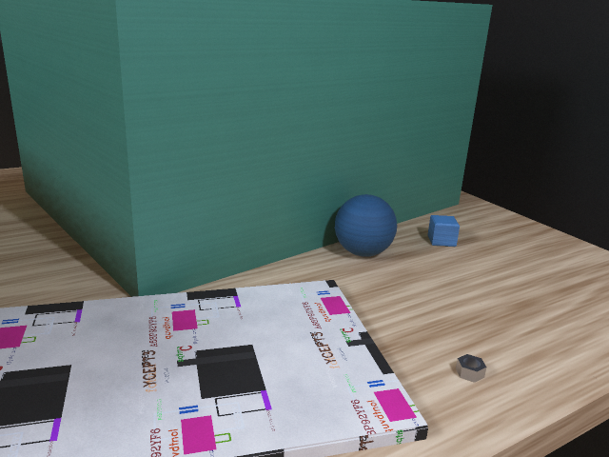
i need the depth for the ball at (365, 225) I'd say 47.4 centimeters.
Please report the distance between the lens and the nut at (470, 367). Maybe 34.6 centimeters.
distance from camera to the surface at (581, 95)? Estimated at 69.6 centimeters.
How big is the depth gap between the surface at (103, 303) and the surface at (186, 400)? 8.9 centimeters farther.
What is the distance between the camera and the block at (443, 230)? 53.0 centimeters, roughly.
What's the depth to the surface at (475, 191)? About 87.1 centimeters.
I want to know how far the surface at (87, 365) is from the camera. 32.9 centimeters from the camera.
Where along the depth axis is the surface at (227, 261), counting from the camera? 45.3 centimeters from the camera.
